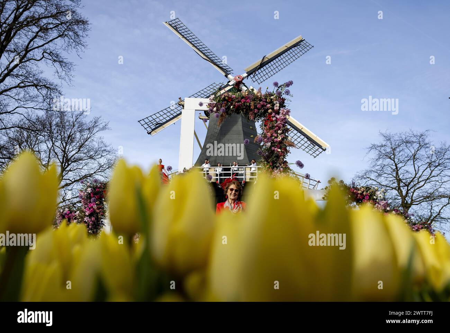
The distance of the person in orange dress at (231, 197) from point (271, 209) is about 420.3 centimeters.
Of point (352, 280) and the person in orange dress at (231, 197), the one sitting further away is the person in orange dress at (231, 197).
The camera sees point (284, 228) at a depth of 94.0 centimeters.
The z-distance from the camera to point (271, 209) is 93.8 centimeters.
